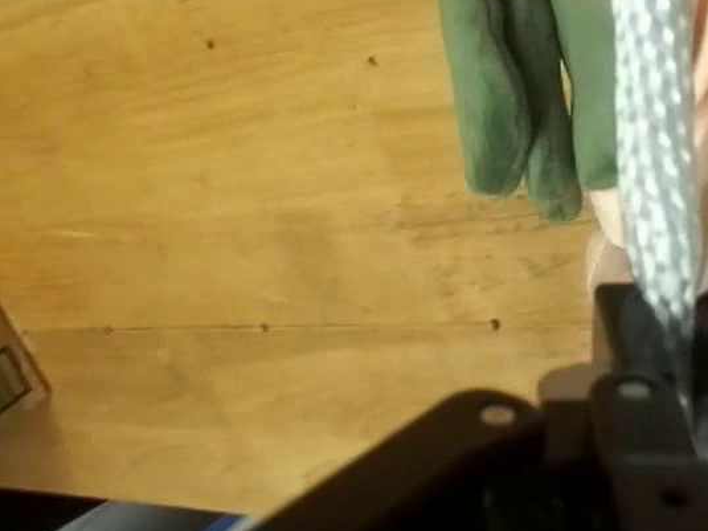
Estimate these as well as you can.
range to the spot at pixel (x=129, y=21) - 52 cm
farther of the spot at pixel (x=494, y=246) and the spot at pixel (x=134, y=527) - the spot at pixel (x=134, y=527)
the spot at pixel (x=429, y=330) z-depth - 51 cm
